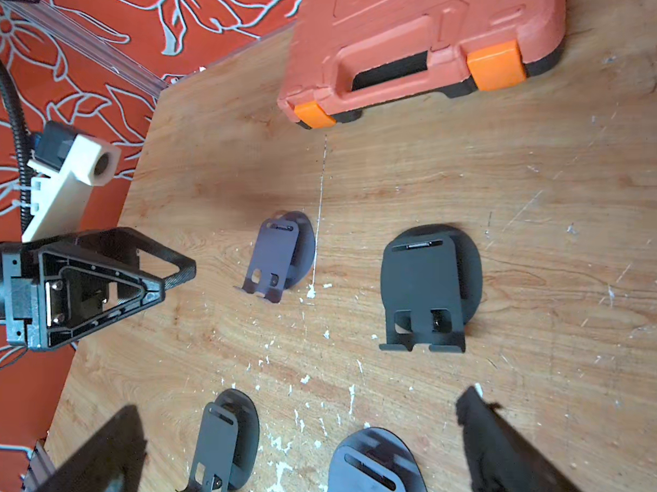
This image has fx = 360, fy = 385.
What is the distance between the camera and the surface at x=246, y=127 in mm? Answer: 529 millimeters
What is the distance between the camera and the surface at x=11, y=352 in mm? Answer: 651 millimeters
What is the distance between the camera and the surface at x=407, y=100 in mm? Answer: 361 millimeters
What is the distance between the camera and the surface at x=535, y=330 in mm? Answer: 253 millimeters
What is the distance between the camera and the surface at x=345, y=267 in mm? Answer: 356 millimeters
